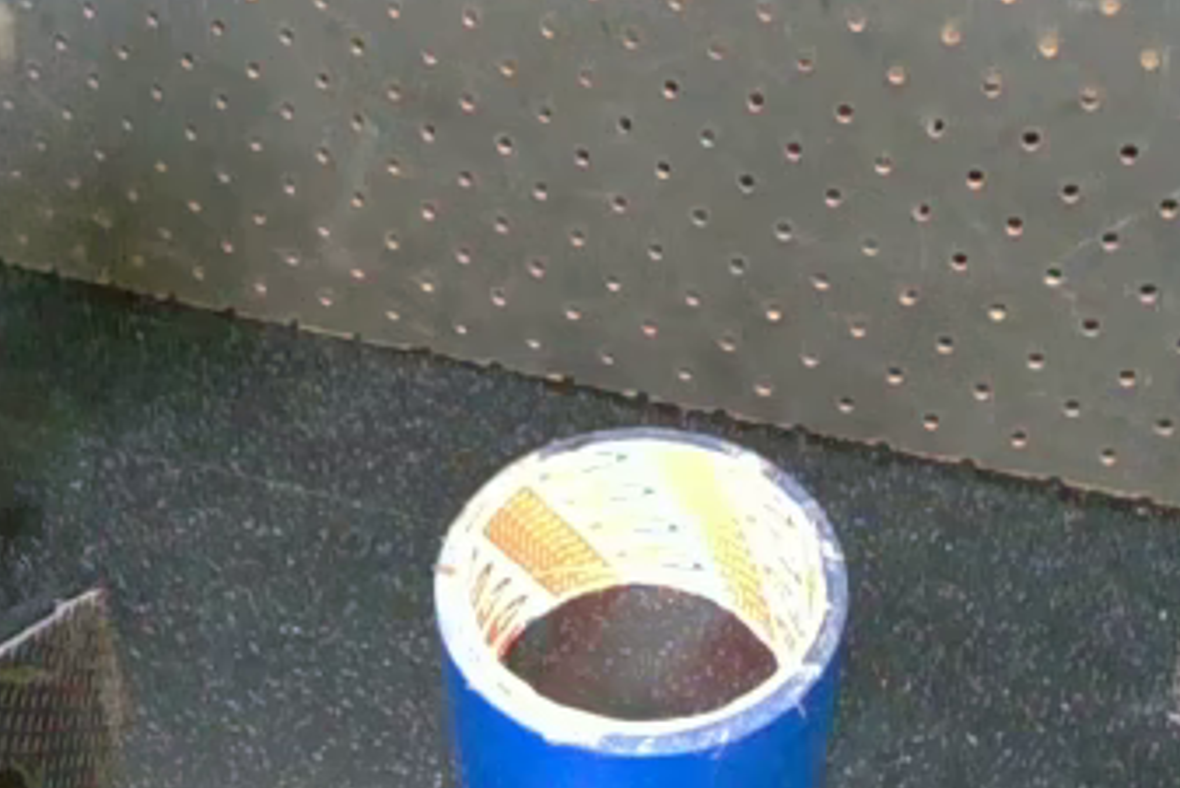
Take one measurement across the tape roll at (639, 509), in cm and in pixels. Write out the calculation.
True size ≈ 7.8 cm
Opposite edges: (446, 649), (838, 649)
Apparent size = 838 - 446 = 392 px
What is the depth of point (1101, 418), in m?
0.340
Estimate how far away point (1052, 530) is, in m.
0.334
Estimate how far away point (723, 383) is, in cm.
37.1
